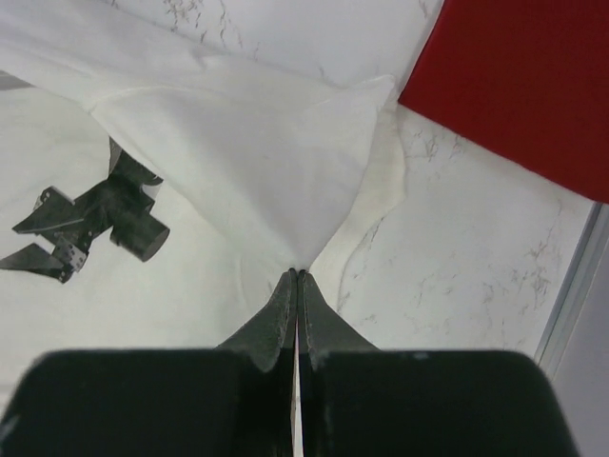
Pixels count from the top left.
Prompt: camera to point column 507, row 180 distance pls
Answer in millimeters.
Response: ~350 mm

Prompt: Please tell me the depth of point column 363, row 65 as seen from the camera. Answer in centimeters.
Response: ~33 cm

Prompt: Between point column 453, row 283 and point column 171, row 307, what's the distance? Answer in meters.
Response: ~0.26 m

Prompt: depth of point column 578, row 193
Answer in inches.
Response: ~13 in

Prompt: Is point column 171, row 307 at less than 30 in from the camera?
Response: yes

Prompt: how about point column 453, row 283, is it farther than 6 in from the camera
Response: yes

